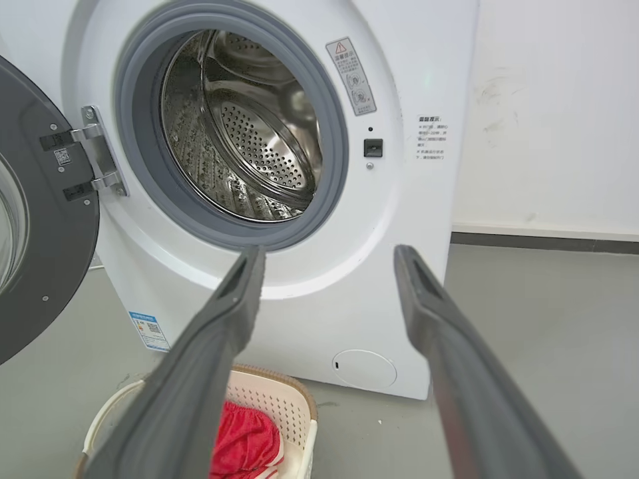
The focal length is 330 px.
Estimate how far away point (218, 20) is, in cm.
36.7
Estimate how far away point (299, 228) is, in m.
0.492
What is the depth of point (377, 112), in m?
0.379
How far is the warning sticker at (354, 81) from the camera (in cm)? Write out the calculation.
Physical size ~ 8.2 cm
Edge pixels: (337, 41), (368, 112)
Size in the image = sqrt((368 - 337)**2 + (112 - 41)**2) = 77 px
Distance = focal length * physical size / size in the image = 330 * 8.2 / 77 = 35.1 cm
